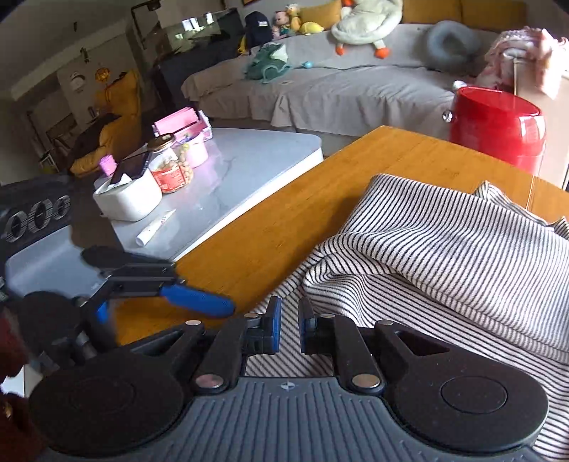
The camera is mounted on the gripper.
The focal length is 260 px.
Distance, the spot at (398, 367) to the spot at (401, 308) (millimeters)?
The distance of the spot at (398, 367) from the spot at (401, 308) is about 112 millimeters.
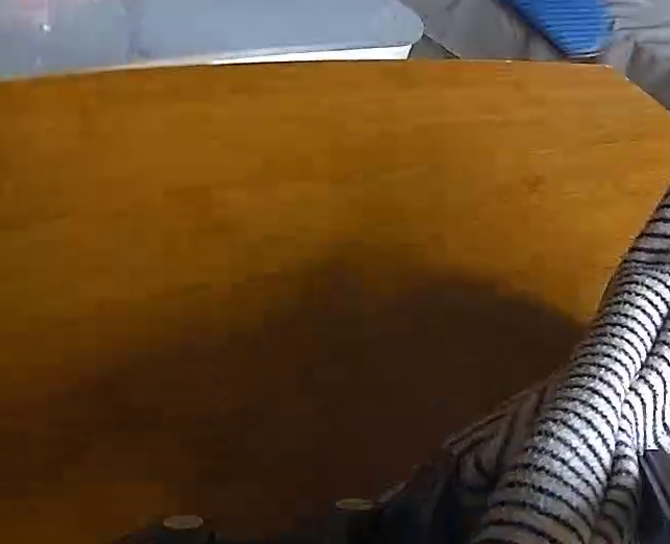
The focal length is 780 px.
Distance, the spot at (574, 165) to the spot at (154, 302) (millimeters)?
The distance of the spot at (574, 165) from the spot at (154, 302) is about 243 millimeters.
